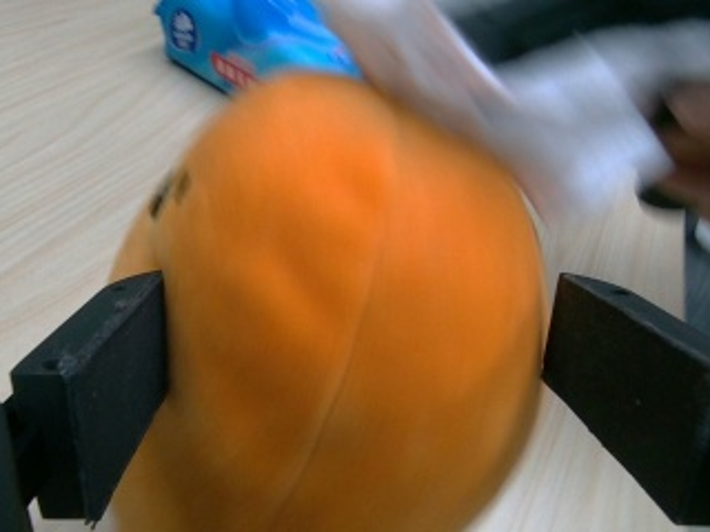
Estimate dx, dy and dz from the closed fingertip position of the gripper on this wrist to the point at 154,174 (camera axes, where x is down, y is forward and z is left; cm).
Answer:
(-6.0, 15.2, 11.5)

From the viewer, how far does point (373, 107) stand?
8.9 cm

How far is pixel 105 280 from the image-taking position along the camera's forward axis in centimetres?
21.1

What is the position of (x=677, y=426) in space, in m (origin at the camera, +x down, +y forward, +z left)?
(0.023, 0.072, -0.046)

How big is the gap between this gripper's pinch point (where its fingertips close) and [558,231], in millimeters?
219

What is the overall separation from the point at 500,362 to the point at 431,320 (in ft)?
0.053

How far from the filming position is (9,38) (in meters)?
0.341

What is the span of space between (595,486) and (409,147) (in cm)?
16.3

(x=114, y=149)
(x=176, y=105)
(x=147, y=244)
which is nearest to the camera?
(x=147, y=244)

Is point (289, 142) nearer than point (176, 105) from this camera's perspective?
Yes

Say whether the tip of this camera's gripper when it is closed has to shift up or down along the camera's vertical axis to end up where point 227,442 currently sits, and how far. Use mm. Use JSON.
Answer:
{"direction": "down", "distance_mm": 23}

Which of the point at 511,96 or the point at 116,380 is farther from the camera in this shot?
the point at 511,96

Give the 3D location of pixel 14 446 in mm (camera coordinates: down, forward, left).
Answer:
(22, 56, 42)

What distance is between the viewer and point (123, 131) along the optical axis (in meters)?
0.288

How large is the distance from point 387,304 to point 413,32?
0.185 feet

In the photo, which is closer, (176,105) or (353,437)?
(353,437)

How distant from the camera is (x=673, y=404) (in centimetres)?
7.3

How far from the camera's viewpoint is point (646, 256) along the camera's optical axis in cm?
29.5

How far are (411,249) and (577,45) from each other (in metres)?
0.061

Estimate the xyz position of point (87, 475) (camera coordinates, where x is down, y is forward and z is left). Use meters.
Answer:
(0.028, 0.062, 0.036)

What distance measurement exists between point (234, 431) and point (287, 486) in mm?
14

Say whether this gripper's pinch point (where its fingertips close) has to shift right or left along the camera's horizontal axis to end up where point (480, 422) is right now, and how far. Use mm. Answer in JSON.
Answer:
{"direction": "right", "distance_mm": 22}

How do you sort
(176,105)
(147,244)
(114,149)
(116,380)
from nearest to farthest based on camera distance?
1. (116,380)
2. (147,244)
3. (114,149)
4. (176,105)

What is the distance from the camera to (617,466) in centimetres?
19.8

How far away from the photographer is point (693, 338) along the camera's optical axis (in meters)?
0.075

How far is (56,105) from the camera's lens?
11.59 inches
